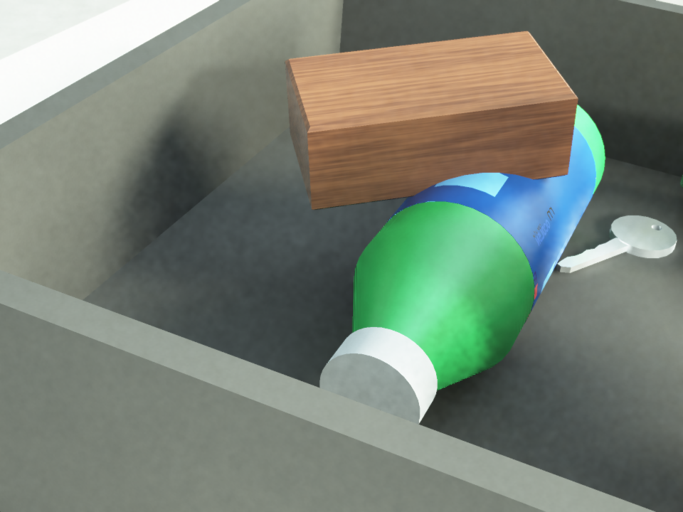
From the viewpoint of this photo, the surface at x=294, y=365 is 12.9 inches away.
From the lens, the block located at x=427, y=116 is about 12.3 inches away.
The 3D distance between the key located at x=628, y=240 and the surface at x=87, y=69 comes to 11.0 inches.
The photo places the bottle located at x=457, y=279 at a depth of 11.5 inches.
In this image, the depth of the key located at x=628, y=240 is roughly 15.7 inches.
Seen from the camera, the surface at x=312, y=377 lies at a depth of 12.7 inches.
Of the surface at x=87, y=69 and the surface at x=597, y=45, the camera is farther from the surface at x=87, y=69.
